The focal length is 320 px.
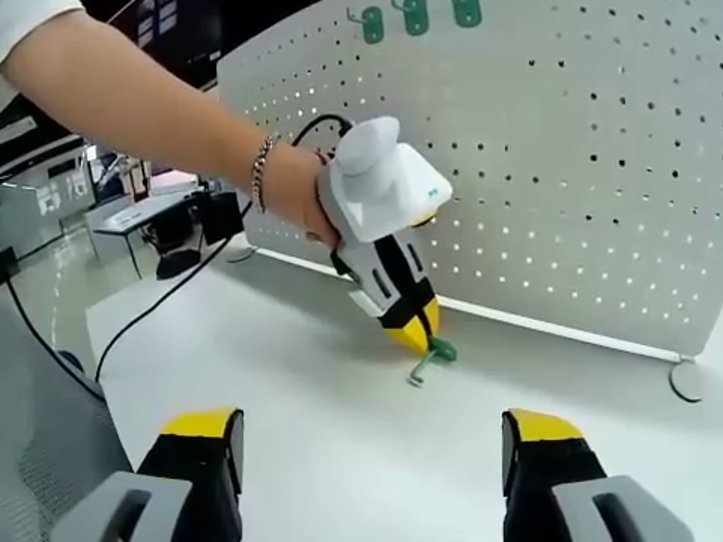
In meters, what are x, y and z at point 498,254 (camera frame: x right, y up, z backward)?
(0.134, 0.016, -0.293)

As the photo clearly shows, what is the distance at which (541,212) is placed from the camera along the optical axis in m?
0.247

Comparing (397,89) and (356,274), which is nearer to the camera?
(356,274)

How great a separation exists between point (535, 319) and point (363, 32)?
35.4 centimetres

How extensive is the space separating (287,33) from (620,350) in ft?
1.770

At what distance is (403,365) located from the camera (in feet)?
0.926

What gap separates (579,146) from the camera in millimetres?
200

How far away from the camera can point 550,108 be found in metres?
0.201

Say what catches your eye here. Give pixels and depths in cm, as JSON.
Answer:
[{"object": "green hook", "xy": [429, 361], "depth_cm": 28.2}, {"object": "pegboard", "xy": [589, 152], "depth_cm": 19.6}]

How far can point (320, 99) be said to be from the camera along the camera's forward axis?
1.123 feet

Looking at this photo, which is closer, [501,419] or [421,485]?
[421,485]

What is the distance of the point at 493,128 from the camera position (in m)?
0.242

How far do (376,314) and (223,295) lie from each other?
29.4 cm

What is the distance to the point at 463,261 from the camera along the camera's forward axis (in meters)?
0.322

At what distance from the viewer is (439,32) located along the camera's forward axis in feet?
0.737

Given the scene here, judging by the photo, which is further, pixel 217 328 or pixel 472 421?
pixel 217 328

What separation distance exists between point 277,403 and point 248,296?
8.48 inches

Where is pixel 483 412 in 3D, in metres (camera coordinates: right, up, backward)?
(0.095, -0.111, -0.219)
